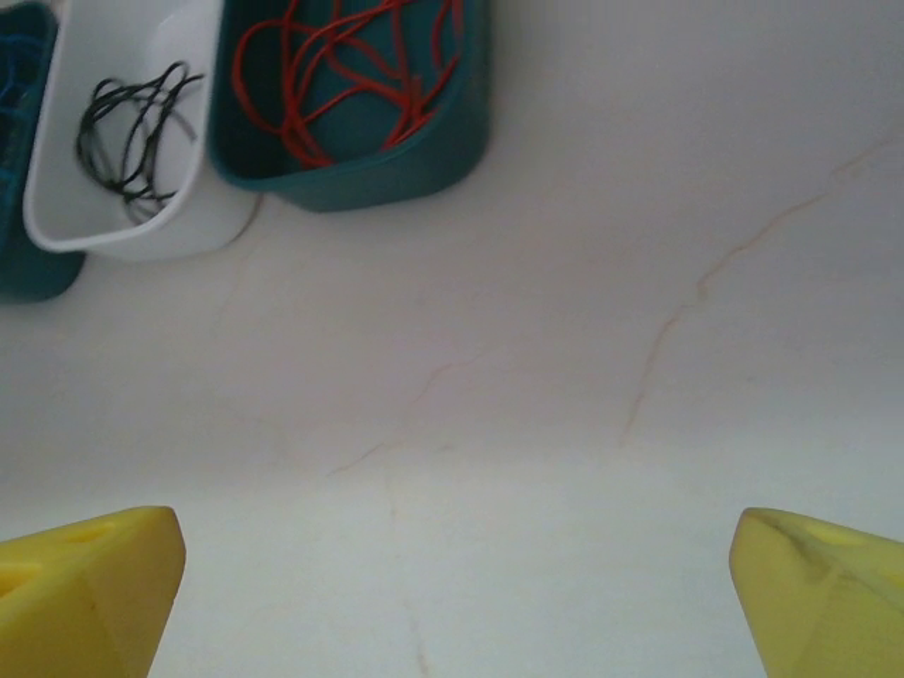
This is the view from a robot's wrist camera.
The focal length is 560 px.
[request] Suppose you drive the end effector forward by 4 inches. Would you still come up short of the dark teal plastic tray near column 369, row 175?
[reply] yes
[request] Figure out if the end effector must move up or down in its own image frame to point at the dark teal plastic tray near column 369, row 175.
[reply] up
